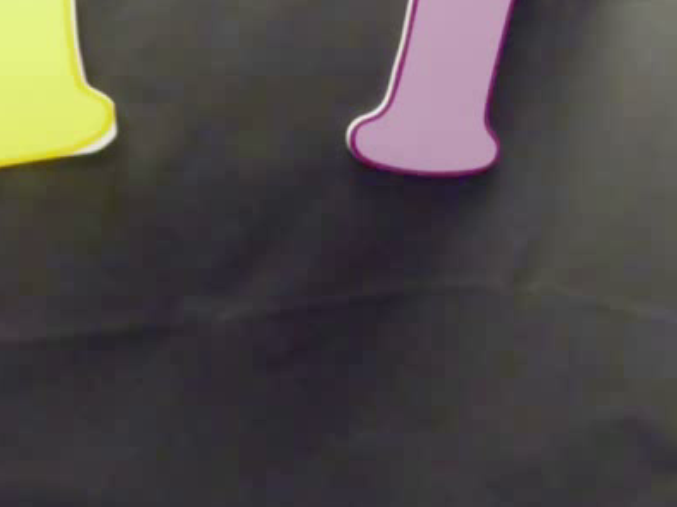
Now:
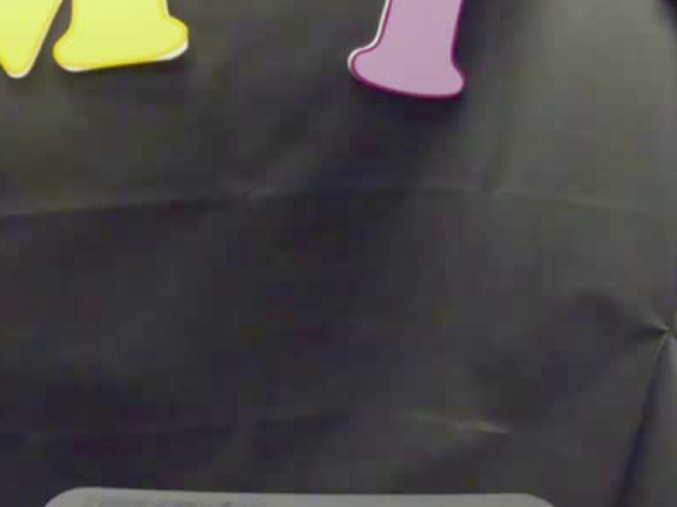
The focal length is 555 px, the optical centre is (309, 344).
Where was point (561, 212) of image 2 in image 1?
[606, 320]
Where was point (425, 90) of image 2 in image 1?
[445, 166]
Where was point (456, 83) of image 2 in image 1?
[487, 152]
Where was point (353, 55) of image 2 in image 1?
[352, 127]
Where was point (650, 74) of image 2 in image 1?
out of view
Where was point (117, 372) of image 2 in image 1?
[86, 497]
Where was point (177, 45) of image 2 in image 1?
[102, 131]
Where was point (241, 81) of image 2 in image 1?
[198, 168]
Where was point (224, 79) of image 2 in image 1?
[174, 168]
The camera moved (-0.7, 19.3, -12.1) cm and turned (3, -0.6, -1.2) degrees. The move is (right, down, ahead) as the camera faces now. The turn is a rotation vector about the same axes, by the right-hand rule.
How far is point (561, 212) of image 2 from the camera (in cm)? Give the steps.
Match in image 1: (606, 320)
Lens distortion: too large to triangulate
Estimated depth: about 61.9 cm
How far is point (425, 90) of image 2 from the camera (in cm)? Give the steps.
Match in image 1: (445, 166)
Lens distortion: too large to triangulate
Estimated depth: about 59.2 cm
